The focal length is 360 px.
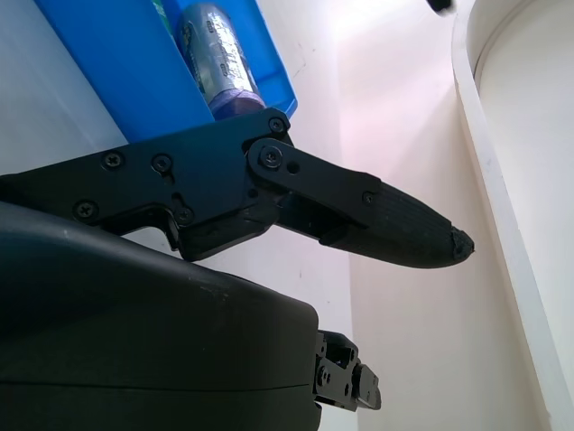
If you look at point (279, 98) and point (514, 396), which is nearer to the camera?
point (279, 98)

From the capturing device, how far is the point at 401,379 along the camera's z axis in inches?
21.99

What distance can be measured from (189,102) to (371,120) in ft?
2.24

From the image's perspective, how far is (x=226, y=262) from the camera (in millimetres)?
311

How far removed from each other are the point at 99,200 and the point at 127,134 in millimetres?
174

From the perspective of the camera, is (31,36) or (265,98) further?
(265,98)

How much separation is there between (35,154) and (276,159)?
167 mm

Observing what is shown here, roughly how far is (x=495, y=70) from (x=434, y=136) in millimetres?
187

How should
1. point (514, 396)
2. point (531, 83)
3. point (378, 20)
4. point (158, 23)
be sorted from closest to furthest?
point (158, 23) < point (514, 396) < point (531, 83) < point (378, 20)

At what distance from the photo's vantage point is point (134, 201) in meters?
0.07

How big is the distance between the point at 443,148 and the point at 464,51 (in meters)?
0.18

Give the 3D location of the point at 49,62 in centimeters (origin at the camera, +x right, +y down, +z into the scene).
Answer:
(-13.4, -8.6, 20.2)

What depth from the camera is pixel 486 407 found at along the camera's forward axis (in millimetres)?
493

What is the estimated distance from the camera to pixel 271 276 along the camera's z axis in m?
0.37

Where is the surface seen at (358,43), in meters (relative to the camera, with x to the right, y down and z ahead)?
(0.189, -0.451, 0.925)

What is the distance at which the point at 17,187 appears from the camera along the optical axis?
2.65 inches

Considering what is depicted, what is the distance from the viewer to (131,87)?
201 mm

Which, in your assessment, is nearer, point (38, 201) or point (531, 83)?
point (38, 201)

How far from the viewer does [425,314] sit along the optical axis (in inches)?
22.79

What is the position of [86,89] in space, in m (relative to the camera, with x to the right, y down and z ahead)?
(-0.124, -0.077, 0.219)

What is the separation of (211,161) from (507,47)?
87.0 centimetres

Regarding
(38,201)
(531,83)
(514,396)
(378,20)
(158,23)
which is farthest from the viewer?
(378,20)

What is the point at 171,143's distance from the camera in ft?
0.26
